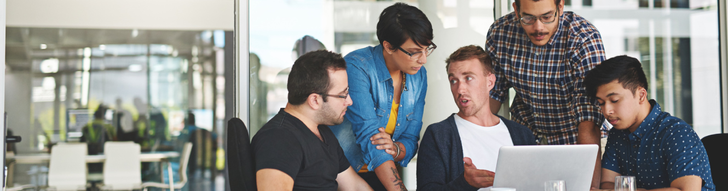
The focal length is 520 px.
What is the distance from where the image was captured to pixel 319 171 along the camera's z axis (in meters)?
1.90

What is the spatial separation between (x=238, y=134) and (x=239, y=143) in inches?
1.2

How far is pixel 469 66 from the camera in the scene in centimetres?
231

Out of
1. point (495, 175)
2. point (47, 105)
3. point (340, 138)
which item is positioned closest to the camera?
point (495, 175)

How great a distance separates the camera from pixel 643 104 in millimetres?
2094

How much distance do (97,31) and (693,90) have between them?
273 inches

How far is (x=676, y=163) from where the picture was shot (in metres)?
1.90

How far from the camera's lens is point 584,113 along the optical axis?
2.43m

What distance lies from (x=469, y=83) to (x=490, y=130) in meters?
0.23

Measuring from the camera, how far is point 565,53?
8.21 ft

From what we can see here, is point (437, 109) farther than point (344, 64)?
Yes

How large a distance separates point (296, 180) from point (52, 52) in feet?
22.3

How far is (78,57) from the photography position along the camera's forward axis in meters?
7.23

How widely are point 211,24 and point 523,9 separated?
16.0 feet

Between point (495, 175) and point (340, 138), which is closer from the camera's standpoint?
point (495, 175)

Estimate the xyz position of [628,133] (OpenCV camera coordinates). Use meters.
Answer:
(1.10, 0.16, 2.17)

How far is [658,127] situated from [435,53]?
5.08 feet

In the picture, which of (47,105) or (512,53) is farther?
(47,105)

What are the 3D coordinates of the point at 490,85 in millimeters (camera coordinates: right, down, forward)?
(584, -47, 2396)

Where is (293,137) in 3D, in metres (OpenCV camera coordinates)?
(-0.24, 0.15, 1.80)

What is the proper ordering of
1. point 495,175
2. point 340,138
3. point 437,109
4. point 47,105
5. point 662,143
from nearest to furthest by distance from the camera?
point 495,175 → point 662,143 → point 340,138 → point 437,109 → point 47,105

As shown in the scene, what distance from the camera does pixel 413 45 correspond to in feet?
6.96

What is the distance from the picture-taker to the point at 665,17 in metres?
3.53
